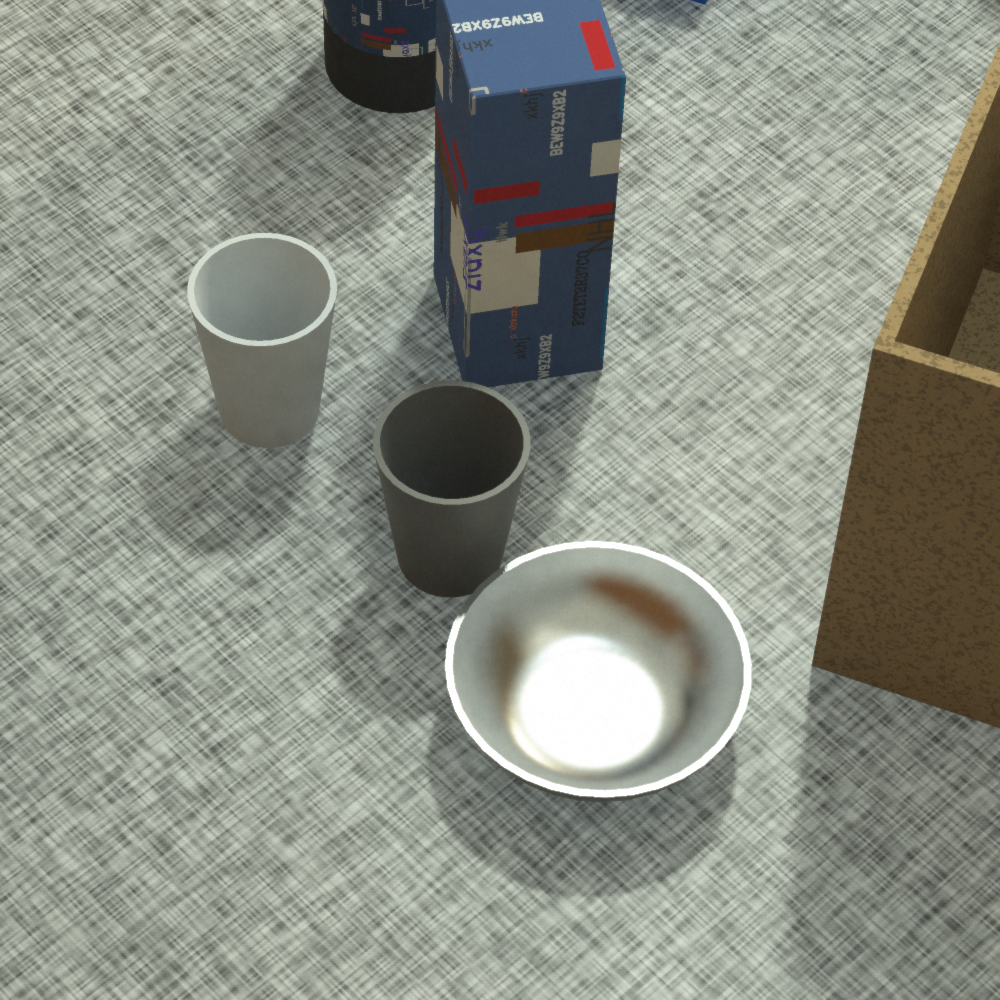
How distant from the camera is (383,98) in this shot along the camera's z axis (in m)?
1.514

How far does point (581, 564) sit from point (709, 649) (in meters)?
0.068

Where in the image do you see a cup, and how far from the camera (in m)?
(450,462), 1.342 m

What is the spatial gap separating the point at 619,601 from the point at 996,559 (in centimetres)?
18.4

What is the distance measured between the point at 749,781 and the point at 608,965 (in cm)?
10.9

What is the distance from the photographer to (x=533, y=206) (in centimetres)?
131.9

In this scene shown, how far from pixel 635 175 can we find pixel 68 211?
0.283 meters

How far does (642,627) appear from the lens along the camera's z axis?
132.2cm

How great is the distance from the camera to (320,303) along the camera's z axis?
1.361 m

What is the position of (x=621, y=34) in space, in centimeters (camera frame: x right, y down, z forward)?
(6.3, -24.3, 156.0)

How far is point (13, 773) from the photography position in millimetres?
1281

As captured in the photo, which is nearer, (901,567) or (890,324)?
(890,324)

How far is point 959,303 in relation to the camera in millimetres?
1392

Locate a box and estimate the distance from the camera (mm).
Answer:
[525, 184], 1306 mm

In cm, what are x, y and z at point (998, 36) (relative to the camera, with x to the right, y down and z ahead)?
(26.1, -24.3, 156.5)

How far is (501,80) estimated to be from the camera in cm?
126.2

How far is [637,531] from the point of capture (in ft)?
4.483

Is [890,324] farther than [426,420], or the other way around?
[426,420]
